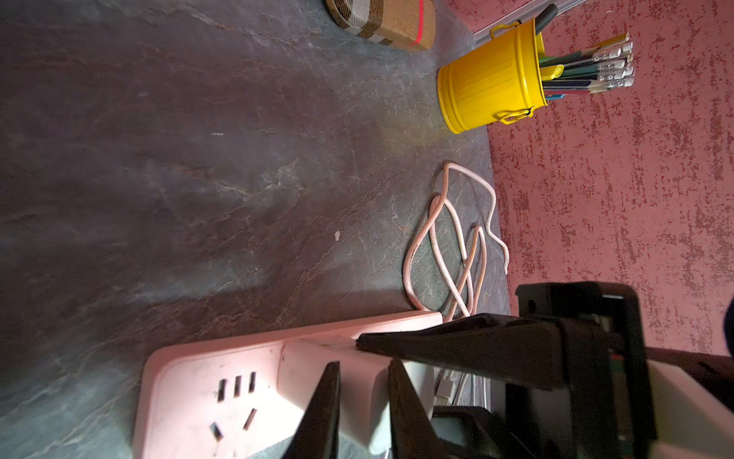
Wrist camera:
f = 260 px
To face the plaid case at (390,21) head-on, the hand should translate twenty-three millimetres to the right and one hundred thirty-six millimetres up.
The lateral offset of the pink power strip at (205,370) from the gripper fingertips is sixty-three millimetres to the left.
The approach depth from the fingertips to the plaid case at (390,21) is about two hundred twelve millimetres.
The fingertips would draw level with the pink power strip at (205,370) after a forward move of five millimetres.
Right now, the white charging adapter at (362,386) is six millimetres from the gripper tips.
